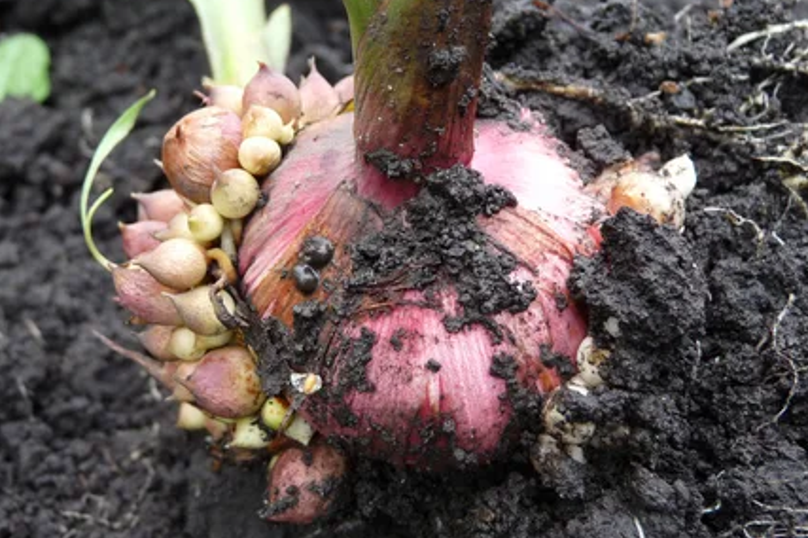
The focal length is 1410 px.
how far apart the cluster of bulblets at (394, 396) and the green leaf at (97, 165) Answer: approx. 61 mm
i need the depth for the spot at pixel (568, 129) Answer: approx. 204 mm
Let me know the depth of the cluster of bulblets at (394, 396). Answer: approx. 179 mm
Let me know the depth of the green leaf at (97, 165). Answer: approx. 209 mm
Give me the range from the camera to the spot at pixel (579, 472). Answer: approx. 178 mm
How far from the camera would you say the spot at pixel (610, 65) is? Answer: approx. 214 mm
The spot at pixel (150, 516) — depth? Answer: approx. 222 mm
